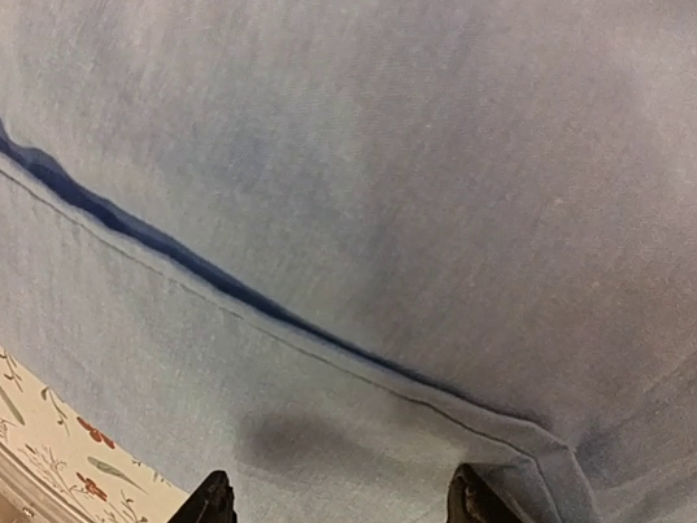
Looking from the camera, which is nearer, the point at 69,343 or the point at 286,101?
the point at 286,101

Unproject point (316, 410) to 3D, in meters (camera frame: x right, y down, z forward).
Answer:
(-0.007, 0.034, 0.097)

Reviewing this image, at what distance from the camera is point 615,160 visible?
0.191ft

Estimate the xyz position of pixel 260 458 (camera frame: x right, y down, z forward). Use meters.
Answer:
(-0.024, 0.054, 0.111)

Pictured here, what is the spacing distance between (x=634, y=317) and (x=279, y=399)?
0.077 meters

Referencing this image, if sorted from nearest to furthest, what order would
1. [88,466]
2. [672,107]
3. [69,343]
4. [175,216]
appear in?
1. [672,107]
2. [175,216]
3. [69,343]
4. [88,466]

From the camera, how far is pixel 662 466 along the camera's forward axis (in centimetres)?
7.8

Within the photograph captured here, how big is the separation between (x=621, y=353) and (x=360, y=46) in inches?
2.76

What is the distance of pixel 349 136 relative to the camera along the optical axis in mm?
69

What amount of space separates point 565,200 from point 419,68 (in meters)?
0.030

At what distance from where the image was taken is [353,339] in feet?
0.279

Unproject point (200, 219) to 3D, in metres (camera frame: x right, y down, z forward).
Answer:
(-0.029, -0.008, 0.083)

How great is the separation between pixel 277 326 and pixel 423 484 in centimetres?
5.4

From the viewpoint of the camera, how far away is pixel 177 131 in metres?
0.077

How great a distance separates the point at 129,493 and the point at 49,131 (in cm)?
14.9

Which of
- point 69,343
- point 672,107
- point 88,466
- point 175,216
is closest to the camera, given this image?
point 672,107

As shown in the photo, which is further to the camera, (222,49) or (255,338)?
(255,338)

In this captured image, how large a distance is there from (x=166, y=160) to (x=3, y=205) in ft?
0.229

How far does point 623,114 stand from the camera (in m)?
0.055

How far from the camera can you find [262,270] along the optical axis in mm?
84

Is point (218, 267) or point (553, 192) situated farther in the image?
point (218, 267)

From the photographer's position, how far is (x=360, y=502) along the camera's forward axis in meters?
0.109

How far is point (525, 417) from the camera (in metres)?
0.082
